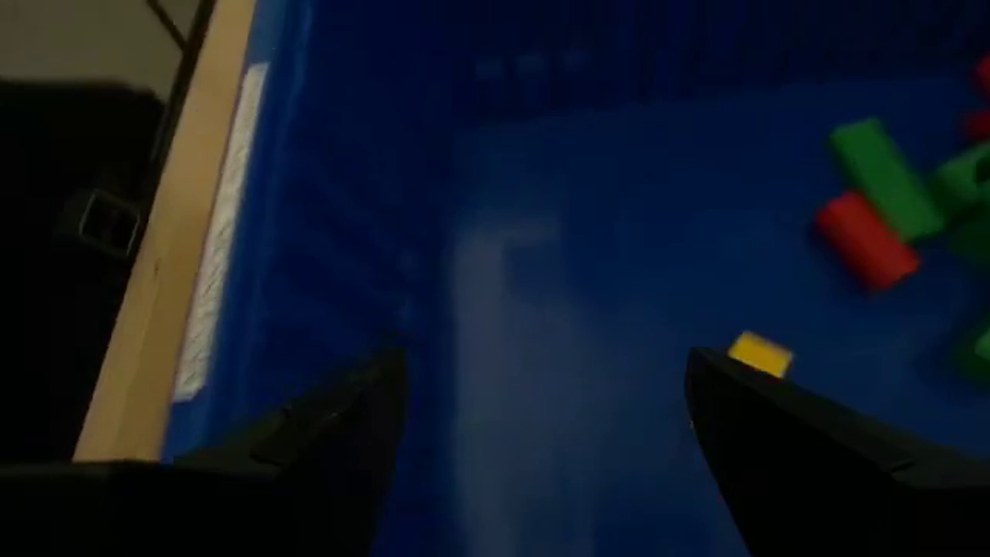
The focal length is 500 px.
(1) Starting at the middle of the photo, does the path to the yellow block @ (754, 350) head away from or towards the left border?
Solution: Away from.
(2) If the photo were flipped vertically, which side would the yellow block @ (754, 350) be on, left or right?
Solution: Right.
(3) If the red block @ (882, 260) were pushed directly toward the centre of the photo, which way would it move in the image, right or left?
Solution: Left.
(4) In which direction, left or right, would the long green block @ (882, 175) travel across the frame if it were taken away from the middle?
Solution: Right.
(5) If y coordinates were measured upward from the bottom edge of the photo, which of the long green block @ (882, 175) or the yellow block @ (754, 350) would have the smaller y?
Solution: The yellow block.
